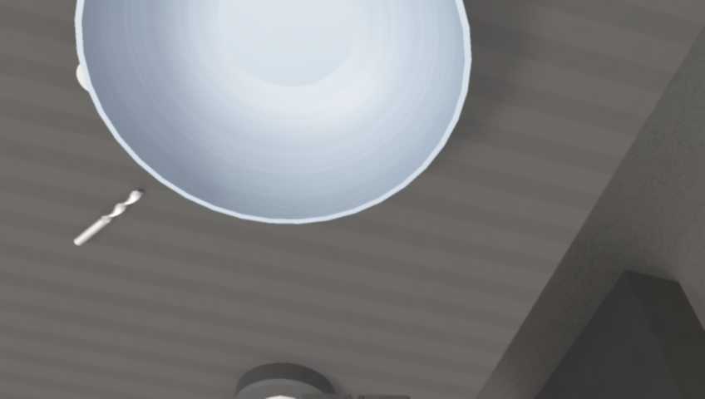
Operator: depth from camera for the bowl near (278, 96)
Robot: About 407 millimetres from the camera.
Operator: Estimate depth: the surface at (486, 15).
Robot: Close to 378 millimetres.
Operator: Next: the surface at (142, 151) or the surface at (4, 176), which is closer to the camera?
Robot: The surface at (142, 151).
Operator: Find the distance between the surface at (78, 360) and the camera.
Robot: Looks like 572 millimetres.
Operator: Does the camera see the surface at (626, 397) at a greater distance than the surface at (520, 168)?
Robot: yep
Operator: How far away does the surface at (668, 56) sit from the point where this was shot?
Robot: I'd estimate 390 millimetres.
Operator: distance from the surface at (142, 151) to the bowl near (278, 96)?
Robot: I get 89 millimetres.
